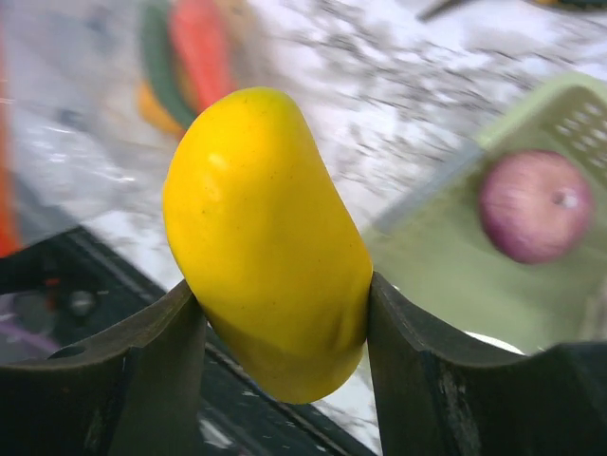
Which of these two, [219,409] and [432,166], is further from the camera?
[219,409]

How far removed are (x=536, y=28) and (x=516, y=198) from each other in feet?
0.493

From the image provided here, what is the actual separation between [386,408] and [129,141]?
423mm

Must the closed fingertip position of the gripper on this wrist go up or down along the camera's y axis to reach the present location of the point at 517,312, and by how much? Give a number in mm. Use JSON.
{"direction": "down", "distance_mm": 44}

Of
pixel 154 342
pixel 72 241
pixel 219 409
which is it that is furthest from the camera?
pixel 72 241

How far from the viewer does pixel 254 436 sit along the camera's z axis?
0.375 meters

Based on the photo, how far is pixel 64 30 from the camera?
0.440 meters

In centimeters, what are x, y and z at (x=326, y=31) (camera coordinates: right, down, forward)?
(1.9, -18.2, 34.0)

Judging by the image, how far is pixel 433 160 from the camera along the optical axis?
0.310 meters

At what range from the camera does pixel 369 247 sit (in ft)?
0.810

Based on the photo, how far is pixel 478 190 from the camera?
295 millimetres

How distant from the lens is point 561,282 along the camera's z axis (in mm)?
276

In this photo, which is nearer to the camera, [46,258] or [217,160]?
[217,160]

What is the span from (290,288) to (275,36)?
0.322 meters

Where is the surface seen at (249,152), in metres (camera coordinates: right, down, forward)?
(-0.014, -0.020, 0.096)

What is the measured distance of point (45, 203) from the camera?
1.567 feet

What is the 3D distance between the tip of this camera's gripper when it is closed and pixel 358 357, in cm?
4.0

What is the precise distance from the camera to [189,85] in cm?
29.6

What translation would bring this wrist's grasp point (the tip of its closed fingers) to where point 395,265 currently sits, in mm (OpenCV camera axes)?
(83, 11, 171)

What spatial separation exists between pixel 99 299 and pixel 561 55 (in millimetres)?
520

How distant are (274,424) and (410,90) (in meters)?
0.337

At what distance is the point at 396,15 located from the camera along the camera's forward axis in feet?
1.041

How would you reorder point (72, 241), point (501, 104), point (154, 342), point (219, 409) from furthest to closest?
1. point (72, 241)
2. point (219, 409)
3. point (501, 104)
4. point (154, 342)

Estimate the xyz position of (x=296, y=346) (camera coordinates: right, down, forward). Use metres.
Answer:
(-0.003, 0.038, 0.120)

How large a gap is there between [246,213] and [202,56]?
0.241 meters

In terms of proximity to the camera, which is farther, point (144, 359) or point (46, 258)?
point (46, 258)

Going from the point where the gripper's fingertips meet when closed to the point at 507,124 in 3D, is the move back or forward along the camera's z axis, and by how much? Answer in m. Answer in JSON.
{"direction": "forward", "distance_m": 0.066}
